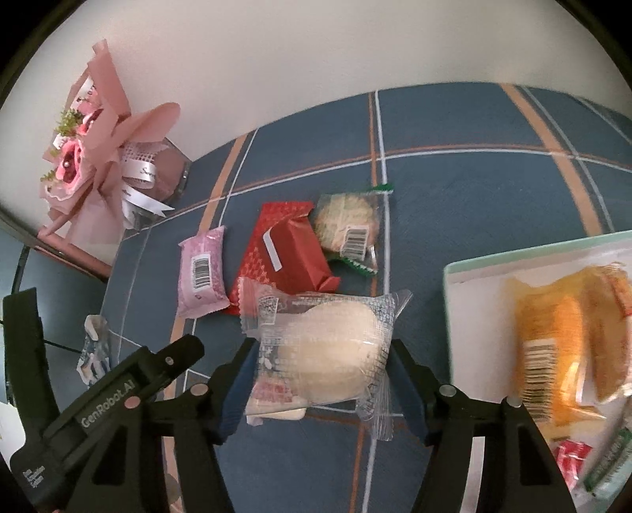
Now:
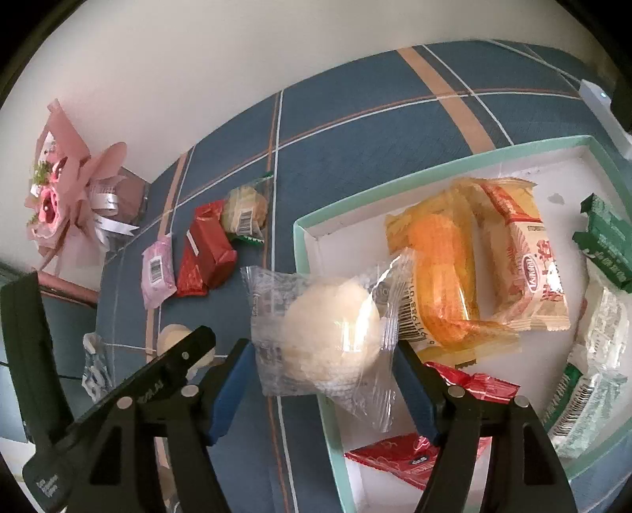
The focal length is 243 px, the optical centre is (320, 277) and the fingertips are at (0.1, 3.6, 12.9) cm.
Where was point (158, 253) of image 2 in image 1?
[206, 250]
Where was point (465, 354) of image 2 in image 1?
[566, 426]
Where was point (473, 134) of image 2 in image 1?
[582, 203]
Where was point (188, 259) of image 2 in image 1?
[257, 271]
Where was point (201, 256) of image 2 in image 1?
[286, 274]
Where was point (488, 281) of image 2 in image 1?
[591, 365]
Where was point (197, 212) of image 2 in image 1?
[266, 209]
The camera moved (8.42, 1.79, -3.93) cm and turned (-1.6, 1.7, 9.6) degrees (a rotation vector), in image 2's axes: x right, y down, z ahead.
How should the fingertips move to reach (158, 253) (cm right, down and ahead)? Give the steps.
Same point in image 1: (206, 250)
Lens distortion: too large to triangulate
Estimated depth ≈ 26.4 cm
Right of the camera ≈ -21.1 cm
Down from the camera ≈ -3.2 cm
Offset = (right, down, depth) - fingertips = (-21.1, -3.2, 26.4) - (0.1, 3.6, 12.9) = (-21.2, -6.8, 13.5) cm
Would the fingertips close on that exact spot? no
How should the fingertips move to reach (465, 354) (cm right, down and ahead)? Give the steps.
Same point in image 1: (566, 426)
Lens distortion: too large to triangulate
Estimated depth ≈ 11.9 cm
Right of the camera ≈ 8.6 cm
Down from the camera ≈ 4.6 cm
Offset = (right, down, depth) - fingertips = (8.6, 4.6, 11.9) - (0.1, 3.6, 12.9) = (8.5, 1.0, -1.0) cm
Would the fingertips close on that exact spot? no
